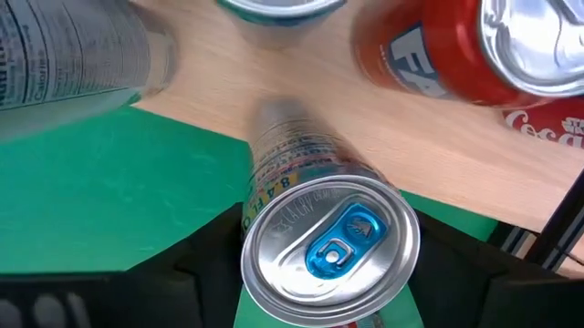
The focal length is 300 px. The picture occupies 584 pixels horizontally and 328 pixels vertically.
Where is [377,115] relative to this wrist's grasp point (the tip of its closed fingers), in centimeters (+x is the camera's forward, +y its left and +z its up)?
(9.2, -4.4, 5.3)

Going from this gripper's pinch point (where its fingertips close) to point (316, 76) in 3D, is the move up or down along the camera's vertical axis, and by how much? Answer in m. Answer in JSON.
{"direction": "up", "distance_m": 0.076}

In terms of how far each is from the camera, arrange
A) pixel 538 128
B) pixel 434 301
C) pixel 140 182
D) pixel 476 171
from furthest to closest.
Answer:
1. pixel 140 182
2. pixel 476 171
3. pixel 538 128
4. pixel 434 301

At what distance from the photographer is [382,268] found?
0.279 ft

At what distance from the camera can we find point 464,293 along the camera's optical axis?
0.220ft

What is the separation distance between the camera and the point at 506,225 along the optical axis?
28.2cm

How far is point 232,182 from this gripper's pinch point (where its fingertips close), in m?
0.162

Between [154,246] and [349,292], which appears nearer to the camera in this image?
[349,292]

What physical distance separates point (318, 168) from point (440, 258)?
0.129ft

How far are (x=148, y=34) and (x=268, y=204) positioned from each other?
0.118 m

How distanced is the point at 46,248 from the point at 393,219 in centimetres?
31.6

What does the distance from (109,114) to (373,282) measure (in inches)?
9.32

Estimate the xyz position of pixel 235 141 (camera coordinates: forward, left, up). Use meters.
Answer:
(0.246, 0.050, 0.020)

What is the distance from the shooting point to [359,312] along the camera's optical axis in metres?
0.087

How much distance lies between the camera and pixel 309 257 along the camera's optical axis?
80mm

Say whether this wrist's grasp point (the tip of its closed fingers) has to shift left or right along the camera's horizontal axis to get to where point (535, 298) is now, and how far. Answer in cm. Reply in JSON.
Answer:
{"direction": "right", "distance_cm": 3.0}

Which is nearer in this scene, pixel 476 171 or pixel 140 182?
pixel 476 171

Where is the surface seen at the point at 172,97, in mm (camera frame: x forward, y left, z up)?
(189, 80, 44)

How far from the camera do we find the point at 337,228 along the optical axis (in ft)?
0.260

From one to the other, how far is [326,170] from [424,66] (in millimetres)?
64

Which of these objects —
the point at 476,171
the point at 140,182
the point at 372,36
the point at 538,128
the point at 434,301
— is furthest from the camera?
the point at 140,182

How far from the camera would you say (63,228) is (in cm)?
25.8

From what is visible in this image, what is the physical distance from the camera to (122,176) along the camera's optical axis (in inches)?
9.79

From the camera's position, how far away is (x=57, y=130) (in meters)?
0.233

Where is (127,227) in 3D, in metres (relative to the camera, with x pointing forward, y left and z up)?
(0.262, 0.151, -0.054)

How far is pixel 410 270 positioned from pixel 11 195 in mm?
316

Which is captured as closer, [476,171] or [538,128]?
[538,128]
